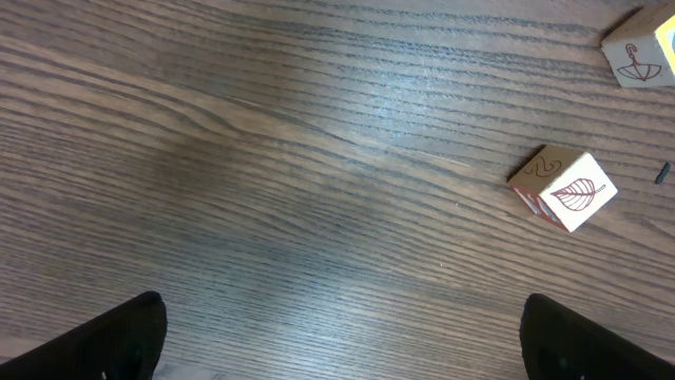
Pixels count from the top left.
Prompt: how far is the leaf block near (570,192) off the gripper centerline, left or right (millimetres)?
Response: 114 millimetres to the right

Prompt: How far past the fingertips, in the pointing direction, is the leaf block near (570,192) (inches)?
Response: 3 inches

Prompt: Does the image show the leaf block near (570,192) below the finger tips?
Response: no

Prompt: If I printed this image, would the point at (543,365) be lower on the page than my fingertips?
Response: yes

